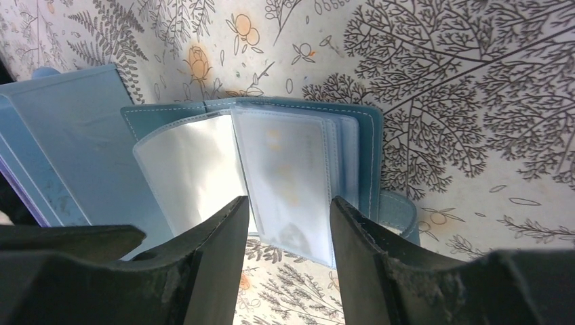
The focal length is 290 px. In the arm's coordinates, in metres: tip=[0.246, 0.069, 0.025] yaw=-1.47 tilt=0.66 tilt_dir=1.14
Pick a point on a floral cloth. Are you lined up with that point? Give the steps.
Floral cloth: at (460, 64)
Going straight down, the gripper lands at: (302, 189)
Error right in the picture ≈ 0.057 m
Error up in the picture ≈ 0.071 m
Picture right, in the arm's axes = (cos(yaw), sin(yaw)) = (cos(-1.47), sin(-1.47)) = (0.101, -0.995)
Picture up, in the arm's axes = (-sin(yaw), cos(yaw)) = (0.995, 0.101)
Move = error right · picture right + error up · picture up = 0.057 · (0.101, -0.995) + 0.071 · (0.995, 0.101) = (0.076, -0.050) m
New position = tip + move = (0.246, 0.069) + (0.076, -0.050) = (0.322, 0.019) m
Length of the move = √(0.076² + (-0.050)²) = 0.091 m
Lined up (within 0.02 m)? 0.091 ≥ 0.02, so no
